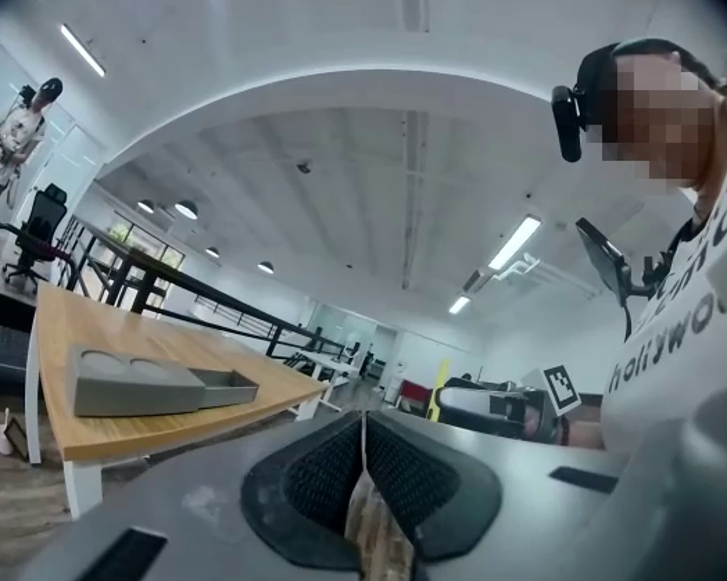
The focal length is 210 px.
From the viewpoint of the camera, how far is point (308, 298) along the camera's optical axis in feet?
19.741

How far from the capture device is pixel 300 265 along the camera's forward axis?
642.3cm

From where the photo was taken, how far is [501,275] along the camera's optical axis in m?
2.868

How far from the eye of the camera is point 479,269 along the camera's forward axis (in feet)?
10.309

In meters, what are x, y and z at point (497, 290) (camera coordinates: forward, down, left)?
(4.286, -0.039, -3.021)

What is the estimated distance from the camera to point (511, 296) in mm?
4257

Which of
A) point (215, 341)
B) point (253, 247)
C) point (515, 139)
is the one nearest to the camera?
point (215, 341)

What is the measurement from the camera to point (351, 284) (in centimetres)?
616.1

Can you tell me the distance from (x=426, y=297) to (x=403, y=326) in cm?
112.5

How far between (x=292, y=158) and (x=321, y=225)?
1988 mm

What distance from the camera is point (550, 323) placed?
316.2 centimetres

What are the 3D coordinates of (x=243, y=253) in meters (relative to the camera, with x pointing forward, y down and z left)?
(6.602, -1.344, 4.111)

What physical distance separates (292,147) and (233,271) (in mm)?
4783

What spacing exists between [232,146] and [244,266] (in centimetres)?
396.3

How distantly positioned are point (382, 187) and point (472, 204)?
144.9cm

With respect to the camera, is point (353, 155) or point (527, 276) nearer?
point (527, 276)

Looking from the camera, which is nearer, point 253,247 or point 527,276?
point 527,276

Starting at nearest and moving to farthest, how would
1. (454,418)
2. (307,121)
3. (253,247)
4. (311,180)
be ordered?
(454,418) → (307,121) → (311,180) → (253,247)

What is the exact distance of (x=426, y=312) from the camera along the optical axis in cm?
573.8

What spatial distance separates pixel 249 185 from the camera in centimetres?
442.0

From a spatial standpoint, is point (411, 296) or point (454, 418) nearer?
point (454, 418)

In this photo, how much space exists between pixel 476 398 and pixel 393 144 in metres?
3.145

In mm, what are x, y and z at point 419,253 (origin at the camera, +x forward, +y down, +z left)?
(4584, -846, -1251)
